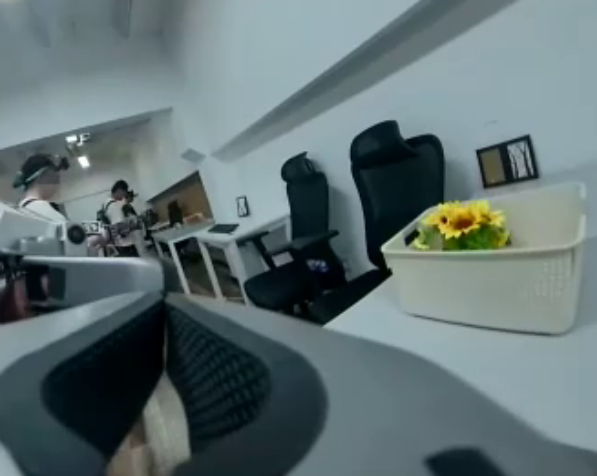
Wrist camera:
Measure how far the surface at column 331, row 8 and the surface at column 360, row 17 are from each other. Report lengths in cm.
16.1 centimeters
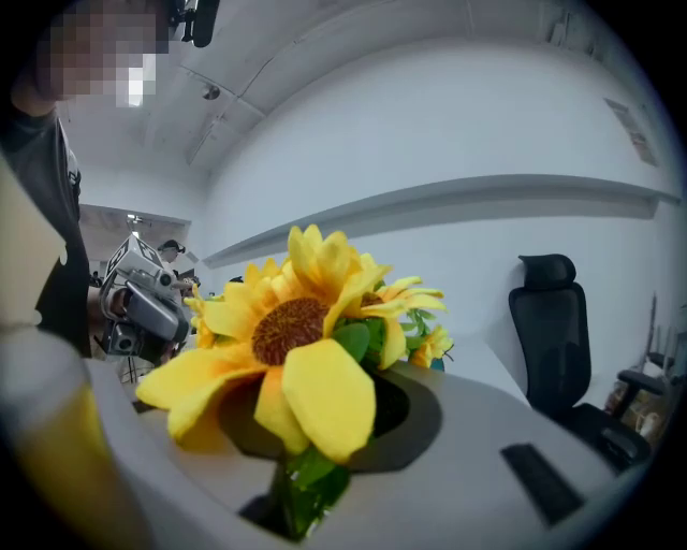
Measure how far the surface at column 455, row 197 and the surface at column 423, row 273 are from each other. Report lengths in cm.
43.5 centimeters
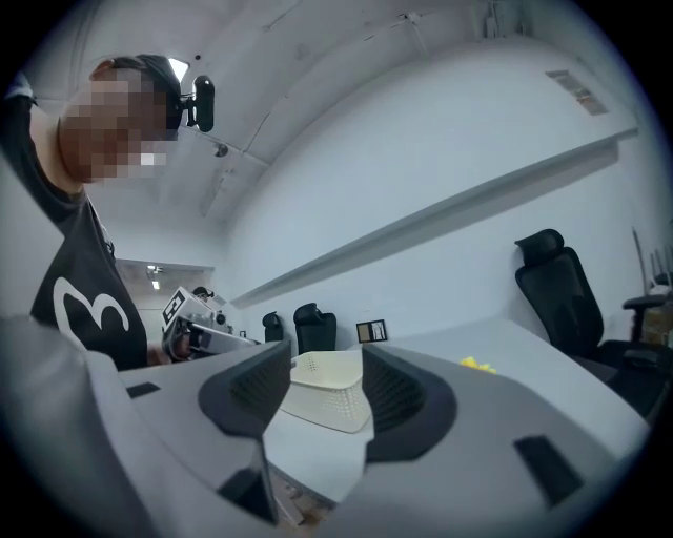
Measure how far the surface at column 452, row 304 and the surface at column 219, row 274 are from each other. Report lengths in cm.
305.7 centimeters
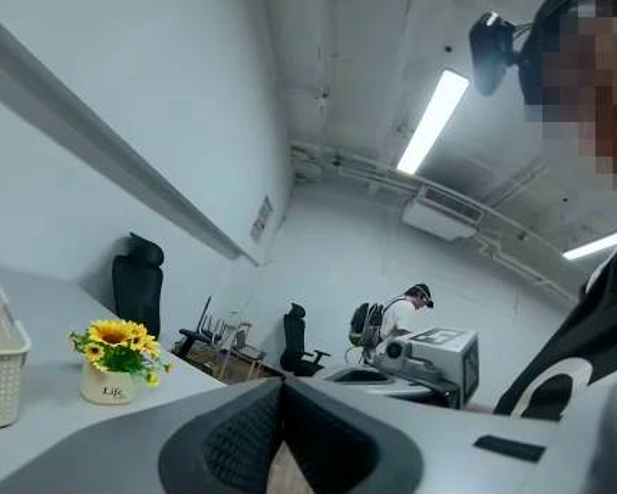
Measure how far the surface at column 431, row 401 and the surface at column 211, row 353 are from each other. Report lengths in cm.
238.0 centimeters
